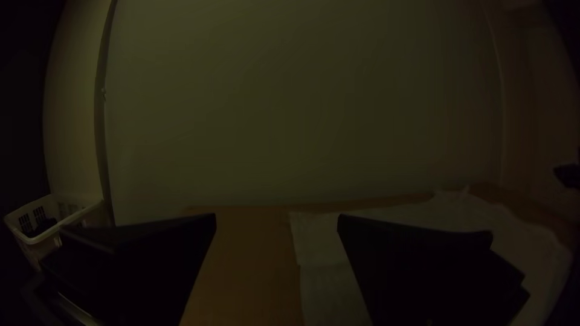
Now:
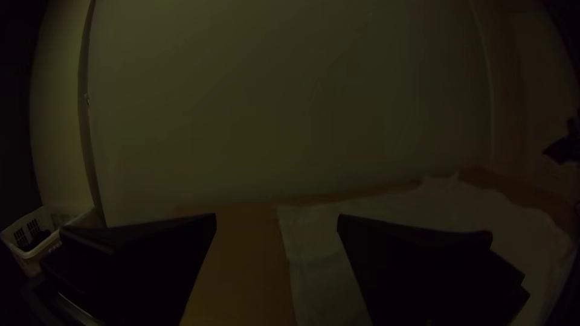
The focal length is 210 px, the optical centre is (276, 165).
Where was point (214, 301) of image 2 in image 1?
[221, 301]
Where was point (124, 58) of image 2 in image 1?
[144, 54]
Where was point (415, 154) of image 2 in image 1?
[428, 167]
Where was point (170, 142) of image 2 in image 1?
[186, 141]
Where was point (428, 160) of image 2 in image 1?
[440, 174]
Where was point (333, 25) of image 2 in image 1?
[353, 33]
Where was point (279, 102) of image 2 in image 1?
[297, 108]
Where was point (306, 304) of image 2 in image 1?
[314, 309]
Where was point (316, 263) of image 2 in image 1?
[326, 269]
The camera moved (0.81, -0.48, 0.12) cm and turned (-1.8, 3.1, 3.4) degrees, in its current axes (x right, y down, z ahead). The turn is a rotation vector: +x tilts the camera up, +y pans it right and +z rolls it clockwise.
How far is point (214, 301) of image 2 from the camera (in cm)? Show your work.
Match in image 1: (221, 301)
Lens distortion: too large to triangulate
Depth by eye ≈ 21.3 cm
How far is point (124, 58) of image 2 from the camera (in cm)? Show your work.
Match in image 1: (144, 54)
Lens distortion: too large to triangulate
Depth by eye ≈ 40.8 cm
